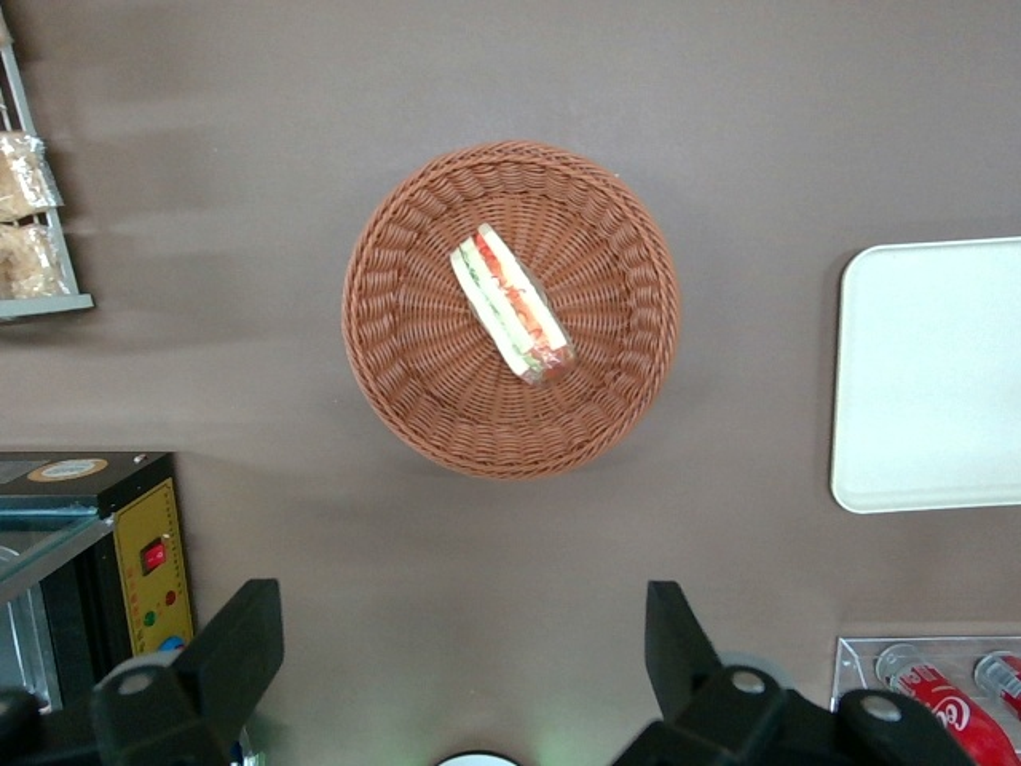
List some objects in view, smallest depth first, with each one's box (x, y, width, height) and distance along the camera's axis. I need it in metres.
- packaged bread: [450, 223, 126, 162], 0.493 m
- packaged bread: [0, 225, 70, 73], 0.549 m
- brown wicker basket: [343, 142, 337, 337], 0.593 m
- white tray: [831, 238, 190, 276], 0.611 m
- red soda can: [876, 643, 145, 123], 0.649 m

